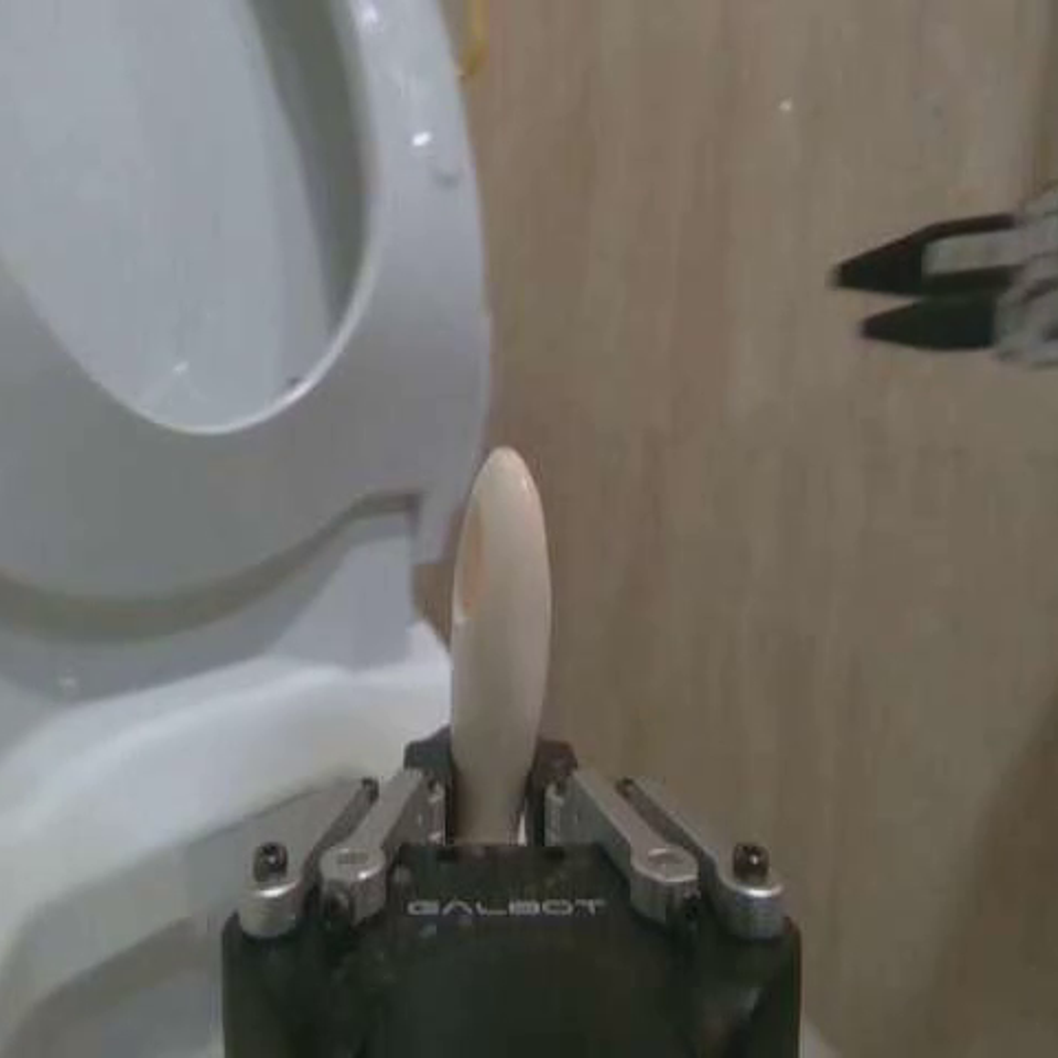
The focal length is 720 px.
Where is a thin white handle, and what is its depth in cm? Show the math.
Position in the image: (494, 642)
Endpoints: (450, 645), (549, 645)
Size in the image = 549 - 450 = 99 px
Real size ≈ 2.4 cm
Depth = focal length · real size / size in the image = 720 · 2.4 / 99 = 17.5 cm
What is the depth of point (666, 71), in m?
0.69
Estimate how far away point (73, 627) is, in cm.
33.3
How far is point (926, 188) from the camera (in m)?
0.57
